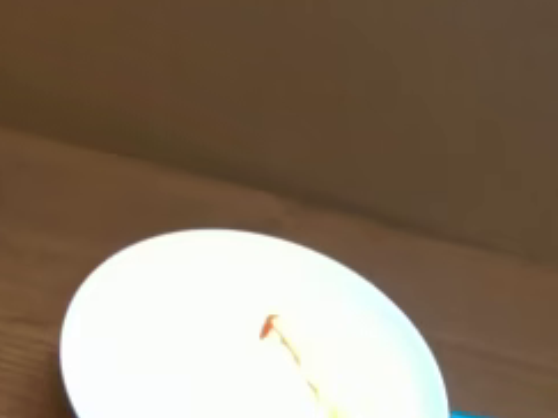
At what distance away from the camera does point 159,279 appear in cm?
37.3

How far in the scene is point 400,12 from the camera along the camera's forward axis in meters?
0.553

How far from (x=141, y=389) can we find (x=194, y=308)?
0.058 m

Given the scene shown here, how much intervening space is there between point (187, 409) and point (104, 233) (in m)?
0.196

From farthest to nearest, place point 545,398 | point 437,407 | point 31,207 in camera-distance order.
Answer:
1. point 31,207
2. point 545,398
3. point 437,407

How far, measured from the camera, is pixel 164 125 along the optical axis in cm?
62.9

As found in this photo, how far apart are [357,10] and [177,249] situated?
0.263 m

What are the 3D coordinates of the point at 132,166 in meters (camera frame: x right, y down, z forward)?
(-0.121, -0.034, 0.616)

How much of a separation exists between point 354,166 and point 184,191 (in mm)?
138

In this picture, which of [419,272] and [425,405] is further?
[419,272]

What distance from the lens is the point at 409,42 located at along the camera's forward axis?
56.0 cm

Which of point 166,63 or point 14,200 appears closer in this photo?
point 14,200

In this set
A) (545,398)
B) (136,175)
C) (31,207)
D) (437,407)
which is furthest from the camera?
(136,175)

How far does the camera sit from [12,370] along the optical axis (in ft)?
1.181

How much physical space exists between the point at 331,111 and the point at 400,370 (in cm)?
27.5

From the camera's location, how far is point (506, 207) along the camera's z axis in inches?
23.59

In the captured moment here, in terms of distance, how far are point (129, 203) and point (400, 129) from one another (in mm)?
215

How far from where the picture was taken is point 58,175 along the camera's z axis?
0.570 metres

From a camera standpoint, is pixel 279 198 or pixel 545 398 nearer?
pixel 545 398

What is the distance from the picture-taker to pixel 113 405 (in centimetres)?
31.3

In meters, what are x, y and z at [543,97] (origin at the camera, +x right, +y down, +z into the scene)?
(0.194, -0.081, 0.558)

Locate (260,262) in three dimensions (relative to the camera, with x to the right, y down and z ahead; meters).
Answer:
(-0.010, 0.030, 0.402)

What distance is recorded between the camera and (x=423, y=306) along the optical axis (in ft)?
1.662
